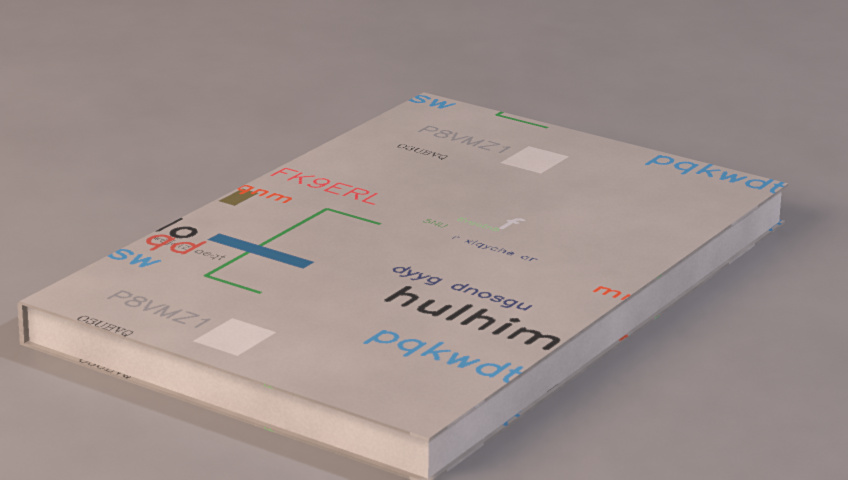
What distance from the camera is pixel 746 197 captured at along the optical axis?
0.894 m

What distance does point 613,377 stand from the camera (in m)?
0.799

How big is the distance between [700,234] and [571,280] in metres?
0.061

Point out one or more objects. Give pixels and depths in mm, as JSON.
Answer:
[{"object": "book", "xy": [407, 280], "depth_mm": 826}]

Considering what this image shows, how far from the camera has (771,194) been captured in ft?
2.943

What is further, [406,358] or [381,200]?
[381,200]

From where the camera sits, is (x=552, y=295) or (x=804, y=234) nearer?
(x=552, y=295)

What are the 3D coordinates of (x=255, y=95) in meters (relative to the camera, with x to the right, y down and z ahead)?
(-0.070, -0.060, 1.027)

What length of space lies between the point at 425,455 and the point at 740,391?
117mm

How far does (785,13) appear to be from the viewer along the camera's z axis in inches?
44.55

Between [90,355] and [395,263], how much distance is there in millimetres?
109

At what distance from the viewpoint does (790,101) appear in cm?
102.9

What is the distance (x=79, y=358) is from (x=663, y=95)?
327mm

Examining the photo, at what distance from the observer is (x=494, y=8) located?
3.717 feet

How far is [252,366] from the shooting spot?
0.768 metres

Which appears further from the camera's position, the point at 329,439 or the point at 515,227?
the point at 515,227

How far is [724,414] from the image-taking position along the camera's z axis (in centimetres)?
77.7

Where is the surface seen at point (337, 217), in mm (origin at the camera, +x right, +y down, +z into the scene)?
(-31, -8, 873)
